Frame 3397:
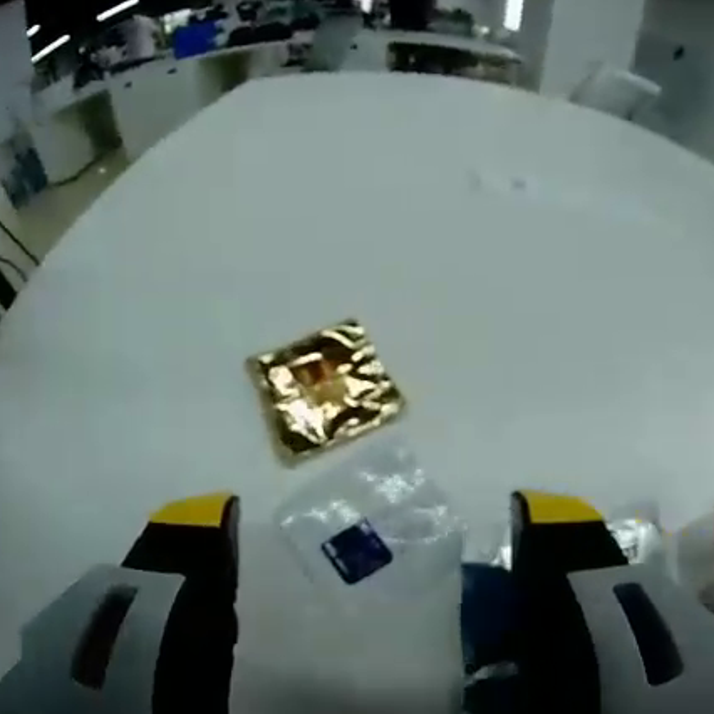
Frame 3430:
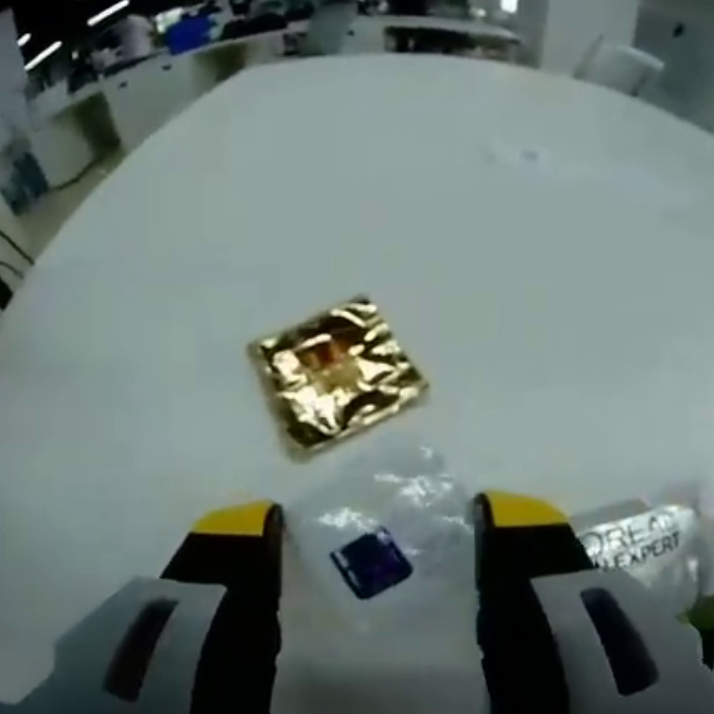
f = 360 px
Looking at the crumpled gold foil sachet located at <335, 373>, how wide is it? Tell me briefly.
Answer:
Around 6.4 centimetres, I'd say.
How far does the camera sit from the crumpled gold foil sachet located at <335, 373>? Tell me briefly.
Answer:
The crumpled gold foil sachet located at <335, 373> sits about 15.5 centimetres away.
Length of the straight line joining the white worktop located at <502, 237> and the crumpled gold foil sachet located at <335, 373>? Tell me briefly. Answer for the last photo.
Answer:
Roughly 13.6 centimetres in a straight line.
